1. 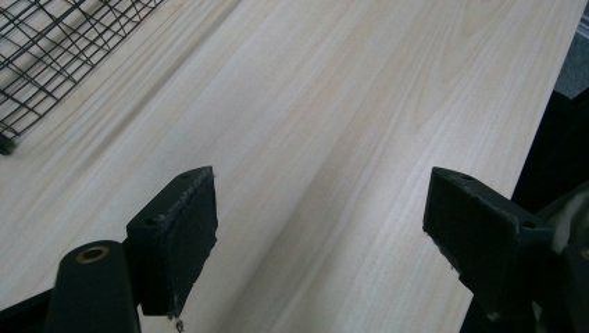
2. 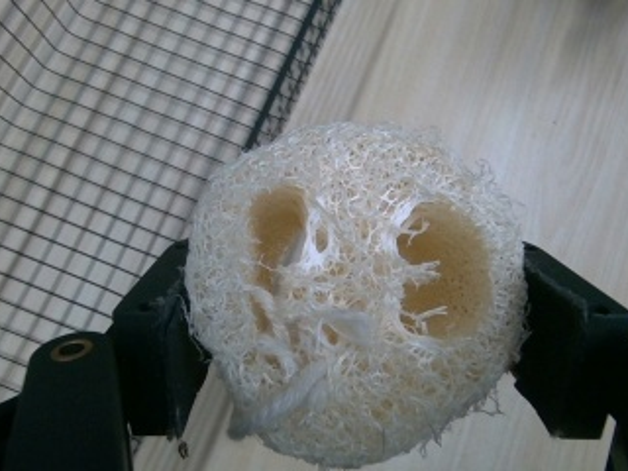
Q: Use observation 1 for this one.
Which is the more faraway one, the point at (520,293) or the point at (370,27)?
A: point at (370,27)
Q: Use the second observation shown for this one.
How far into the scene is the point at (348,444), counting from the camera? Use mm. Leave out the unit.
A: 71
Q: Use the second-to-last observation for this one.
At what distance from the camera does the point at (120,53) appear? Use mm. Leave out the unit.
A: 177
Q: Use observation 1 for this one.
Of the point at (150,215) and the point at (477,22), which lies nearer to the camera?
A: point at (150,215)
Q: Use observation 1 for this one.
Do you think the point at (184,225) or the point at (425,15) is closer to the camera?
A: point at (184,225)
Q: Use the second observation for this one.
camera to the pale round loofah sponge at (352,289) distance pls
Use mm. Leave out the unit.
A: 74
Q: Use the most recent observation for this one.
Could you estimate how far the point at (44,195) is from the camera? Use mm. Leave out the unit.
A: 240
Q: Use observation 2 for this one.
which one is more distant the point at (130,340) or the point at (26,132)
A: point at (26,132)
